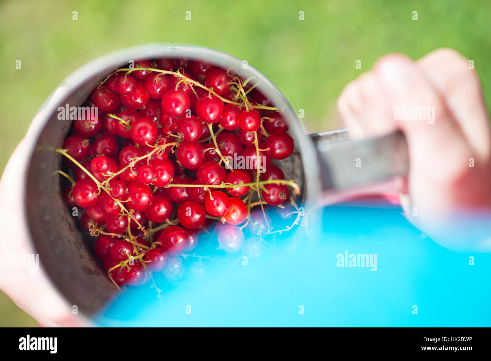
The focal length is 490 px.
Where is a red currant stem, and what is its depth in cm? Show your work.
Pixel: (245, 185)
Opposite edges: (163, 187), (296, 185)
Size in the image = √((296 - 163)² + (187 - 185)²) = 133 px
Actual size ≈ 4.7 cm
Distance = focal length · actual size / size in the image = 490 · 4.7 / 133 = 17.3 cm
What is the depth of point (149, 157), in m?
0.20
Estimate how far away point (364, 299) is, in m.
0.25
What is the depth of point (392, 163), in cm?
21.1
